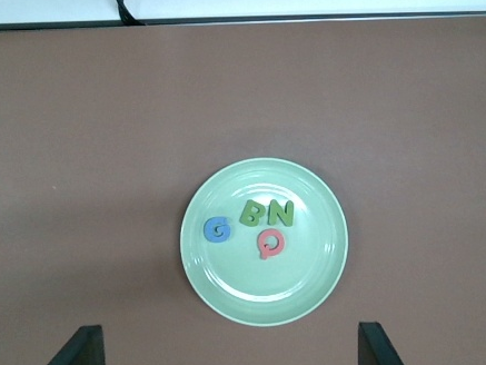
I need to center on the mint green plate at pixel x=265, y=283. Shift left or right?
right
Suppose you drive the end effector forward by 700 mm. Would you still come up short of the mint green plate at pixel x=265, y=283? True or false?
false
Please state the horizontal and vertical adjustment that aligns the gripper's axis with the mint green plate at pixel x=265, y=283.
21 mm to the right / 113 mm down
